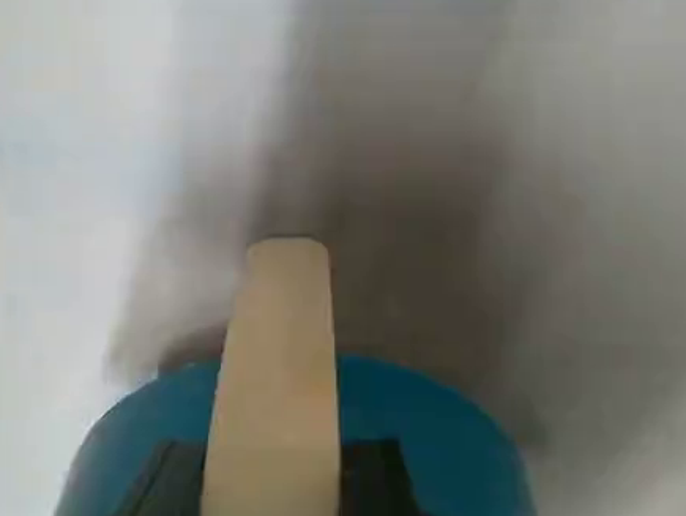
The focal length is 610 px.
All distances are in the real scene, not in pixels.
Pixel 598,335 lies at a distance from pixel 167,196 of about 20 centimeters.
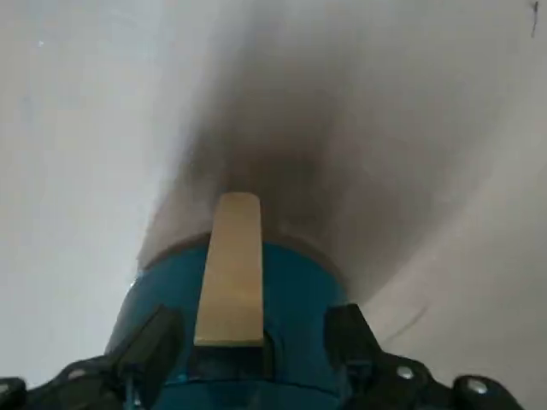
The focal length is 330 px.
Pixel 481,319 lies at a distance from pixel 197,21 of about 43 centimeters.
